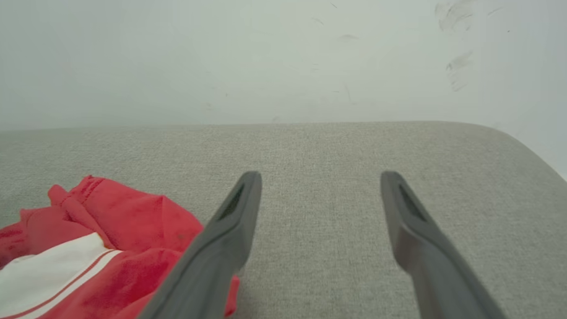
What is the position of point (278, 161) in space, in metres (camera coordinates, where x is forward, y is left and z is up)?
(0.329, 0.004, -0.002)

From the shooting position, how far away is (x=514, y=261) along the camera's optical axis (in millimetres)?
209

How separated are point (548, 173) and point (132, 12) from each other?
2.131ft

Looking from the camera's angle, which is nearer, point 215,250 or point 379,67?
point 215,250

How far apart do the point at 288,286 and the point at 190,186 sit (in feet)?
0.481

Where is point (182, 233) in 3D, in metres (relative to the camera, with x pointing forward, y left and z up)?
(0.220, 0.071, -0.052)

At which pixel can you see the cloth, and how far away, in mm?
(46, 277), 190 mm

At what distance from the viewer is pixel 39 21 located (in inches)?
21.54

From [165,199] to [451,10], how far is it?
0.534m

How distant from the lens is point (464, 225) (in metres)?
0.240

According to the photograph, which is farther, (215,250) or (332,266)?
(332,266)

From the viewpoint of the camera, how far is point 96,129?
444 millimetres

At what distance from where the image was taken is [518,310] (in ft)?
0.586

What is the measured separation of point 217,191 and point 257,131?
5.30 inches

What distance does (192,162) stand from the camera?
340 millimetres

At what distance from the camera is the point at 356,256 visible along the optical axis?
221 mm

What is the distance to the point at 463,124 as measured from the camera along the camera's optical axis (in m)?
0.407

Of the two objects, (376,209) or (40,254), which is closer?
(40,254)

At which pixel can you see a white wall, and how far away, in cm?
(233,23), 52.9 cm
